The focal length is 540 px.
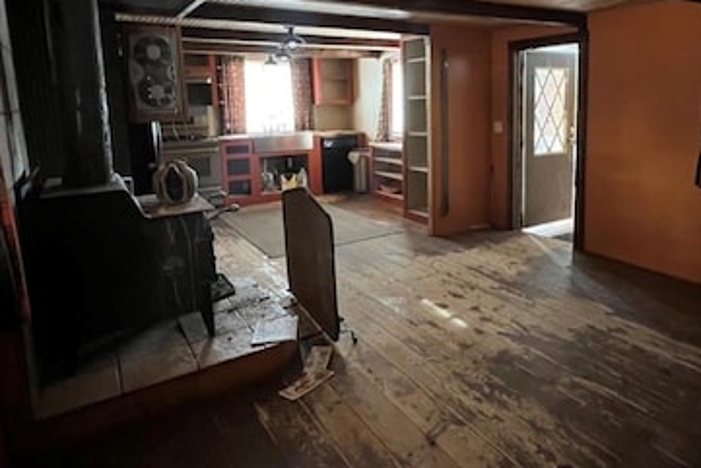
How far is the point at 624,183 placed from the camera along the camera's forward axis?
4.03 meters

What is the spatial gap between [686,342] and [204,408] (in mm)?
2509

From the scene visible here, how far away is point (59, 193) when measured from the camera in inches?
107

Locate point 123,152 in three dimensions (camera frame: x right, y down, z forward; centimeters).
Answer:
(-157, -60, 419)

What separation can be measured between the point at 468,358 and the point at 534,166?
3186 millimetres

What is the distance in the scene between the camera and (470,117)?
5.38 metres

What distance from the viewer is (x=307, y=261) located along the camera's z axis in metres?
3.27

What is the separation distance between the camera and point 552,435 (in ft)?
7.04

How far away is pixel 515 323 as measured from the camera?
3.21 meters

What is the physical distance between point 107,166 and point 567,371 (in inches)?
98.6

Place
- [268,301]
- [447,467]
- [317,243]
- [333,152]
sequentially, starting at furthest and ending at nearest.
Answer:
[333,152] > [268,301] > [317,243] > [447,467]

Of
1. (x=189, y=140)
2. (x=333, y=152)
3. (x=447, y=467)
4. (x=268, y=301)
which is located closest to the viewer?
(x=447, y=467)

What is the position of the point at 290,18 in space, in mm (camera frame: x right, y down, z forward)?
(-447, -1718, 4317)

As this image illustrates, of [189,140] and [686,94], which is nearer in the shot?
[686,94]

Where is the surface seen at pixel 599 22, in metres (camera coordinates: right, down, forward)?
(2.02, -1.73, 3.98)

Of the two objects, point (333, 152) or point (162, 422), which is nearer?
point (162, 422)

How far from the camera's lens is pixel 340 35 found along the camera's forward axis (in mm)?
5978

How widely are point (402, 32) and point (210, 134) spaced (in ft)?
10.8

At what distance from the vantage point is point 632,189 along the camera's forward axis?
3.98 metres

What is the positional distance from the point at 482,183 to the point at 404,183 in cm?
99

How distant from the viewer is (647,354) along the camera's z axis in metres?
2.67

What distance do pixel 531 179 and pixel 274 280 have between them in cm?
286
